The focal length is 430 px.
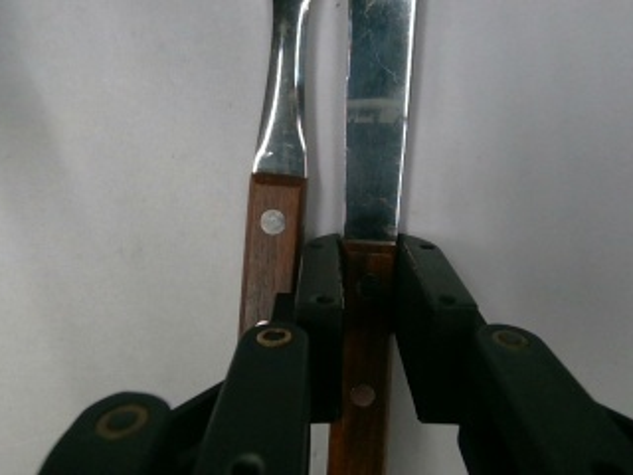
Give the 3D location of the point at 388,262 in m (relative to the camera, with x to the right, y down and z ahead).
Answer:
(0.015, 0.005, 0.089)

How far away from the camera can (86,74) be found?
0.10m

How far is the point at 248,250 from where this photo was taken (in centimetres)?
9.7

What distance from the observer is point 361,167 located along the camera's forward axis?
87 mm

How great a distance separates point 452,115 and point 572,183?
33 millimetres

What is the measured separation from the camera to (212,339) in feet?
0.37

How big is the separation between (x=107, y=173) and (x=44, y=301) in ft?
0.12

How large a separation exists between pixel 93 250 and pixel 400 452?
91 millimetres

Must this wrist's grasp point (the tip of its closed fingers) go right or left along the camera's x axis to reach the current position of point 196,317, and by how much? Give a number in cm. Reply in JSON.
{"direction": "left", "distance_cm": 4.1}

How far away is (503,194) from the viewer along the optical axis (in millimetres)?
102

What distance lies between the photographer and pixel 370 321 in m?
0.09

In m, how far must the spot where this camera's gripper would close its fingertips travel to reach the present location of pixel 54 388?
0.09

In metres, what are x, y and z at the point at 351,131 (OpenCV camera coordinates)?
(0.007, -0.021, 0.086)

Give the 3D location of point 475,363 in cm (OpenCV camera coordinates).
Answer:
(2.4, 1.9, 6.5)

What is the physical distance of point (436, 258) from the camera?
0.08 m

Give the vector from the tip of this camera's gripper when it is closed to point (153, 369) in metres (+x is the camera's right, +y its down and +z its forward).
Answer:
(-0.054, 0.028, 0.001)

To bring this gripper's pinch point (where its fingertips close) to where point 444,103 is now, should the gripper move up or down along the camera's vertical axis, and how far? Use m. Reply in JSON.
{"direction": "up", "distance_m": 0.037}

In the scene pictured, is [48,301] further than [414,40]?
Yes

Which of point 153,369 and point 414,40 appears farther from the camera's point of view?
point 153,369

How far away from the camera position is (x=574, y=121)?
0.10 metres

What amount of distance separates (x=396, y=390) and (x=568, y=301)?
5.0 centimetres

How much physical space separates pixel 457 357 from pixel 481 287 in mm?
42

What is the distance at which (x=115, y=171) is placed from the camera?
10.4 cm

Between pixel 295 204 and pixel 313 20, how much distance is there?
0.140 feet
